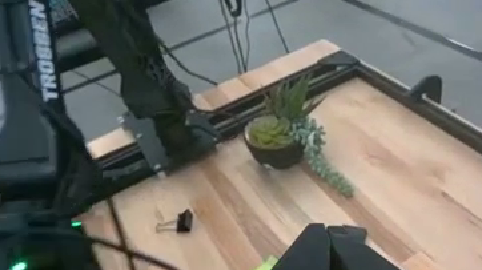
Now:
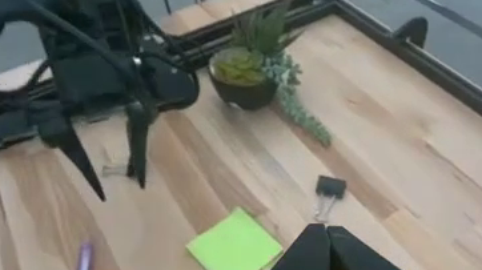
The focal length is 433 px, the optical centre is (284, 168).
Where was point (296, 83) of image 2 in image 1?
[321, 143]
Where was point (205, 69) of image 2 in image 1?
[241, 136]
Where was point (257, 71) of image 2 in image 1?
[285, 135]
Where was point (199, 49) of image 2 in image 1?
[234, 119]
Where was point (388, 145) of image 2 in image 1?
[405, 194]
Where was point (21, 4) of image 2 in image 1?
moved
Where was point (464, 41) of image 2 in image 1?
out of view
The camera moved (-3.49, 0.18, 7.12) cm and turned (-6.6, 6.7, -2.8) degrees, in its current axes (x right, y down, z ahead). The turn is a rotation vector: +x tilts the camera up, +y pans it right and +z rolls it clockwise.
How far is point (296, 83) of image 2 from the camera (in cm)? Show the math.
In image 1: (321, 143)
Lens distortion: small
Without the rotation = (321, 143) rotated by (6.6, -6.7, 2.8) degrees = (273, 93)
Parallax in x = 273 - 296 = -23 px
Pixels from centre = 273 - 284 = -11 px
Depth = (focal length * move right - pixels from centre * move ahead) / parallax = (433 * (-3.49) - (-11) * 7.12) / (-23) = (-1511.17 - (-78.32)) / (-23) = -1432.85 / (-23) = 62.3 cm
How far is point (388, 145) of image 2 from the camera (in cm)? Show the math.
In image 1: (405, 194)
Lens distortion: small
Without the rotation = (405, 194) rotated by (6.6, -6.7, 2.8) degrees = (352, 149)
Parallax in x = 352 - 388 = -36 px
Pixels from centre = 352 - 284 = 68 px
Depth = (focal length * move right - pixels from centre * move ahead) / parallax = (433 * (-3.49) - 68 * 7.12) / (-36) = (-1511.17 - 484.16) / (-36) = -1995.33 / (-36) = 55.4 cm
